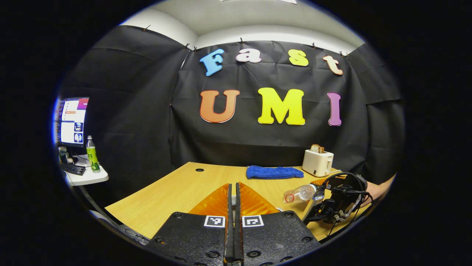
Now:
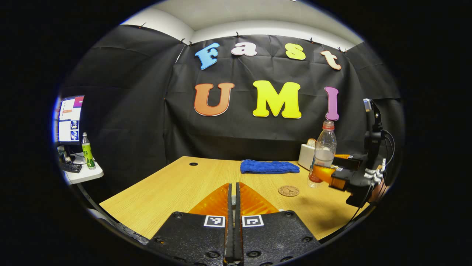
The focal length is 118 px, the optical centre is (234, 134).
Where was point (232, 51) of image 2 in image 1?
[237, 57]
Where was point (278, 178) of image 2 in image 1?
[283, 183]
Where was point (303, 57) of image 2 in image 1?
[306, 63]
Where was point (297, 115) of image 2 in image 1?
[300, 121]
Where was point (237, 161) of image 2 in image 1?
[243, 167]
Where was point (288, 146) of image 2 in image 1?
[292, 152]
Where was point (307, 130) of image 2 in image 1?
[310, 136]
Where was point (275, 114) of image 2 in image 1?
[279, 121]
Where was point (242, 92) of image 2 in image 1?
[247, 100]
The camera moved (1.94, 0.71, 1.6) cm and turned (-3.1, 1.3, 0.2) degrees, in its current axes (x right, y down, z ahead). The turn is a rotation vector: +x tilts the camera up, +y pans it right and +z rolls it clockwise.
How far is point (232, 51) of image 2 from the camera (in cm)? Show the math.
Match in image 1: (237, 57)
Lens distortion: too large to triangulate
Estimated depth ~ 79.8 cm
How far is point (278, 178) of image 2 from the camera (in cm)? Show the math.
Match in image 1: (283, 183)
Lens distortion: too large to triangulate
Estimated depth ~ 50.9 cm
